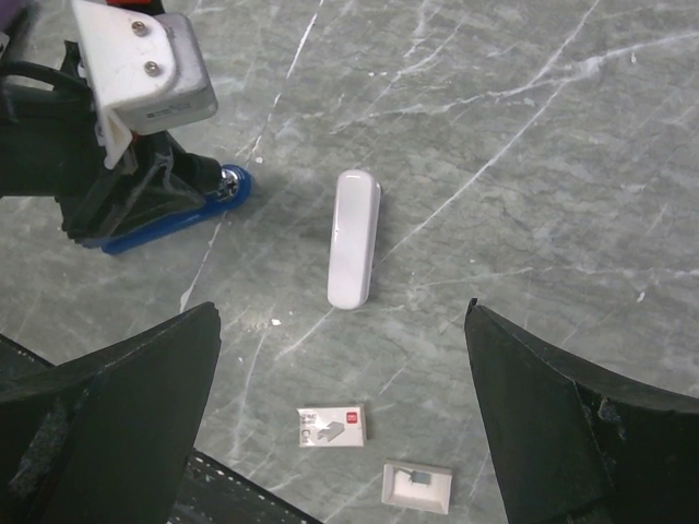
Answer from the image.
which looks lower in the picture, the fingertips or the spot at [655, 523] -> the spot at [655, 523]
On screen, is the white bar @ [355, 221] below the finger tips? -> no
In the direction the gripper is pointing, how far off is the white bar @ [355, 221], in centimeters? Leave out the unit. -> 14.1
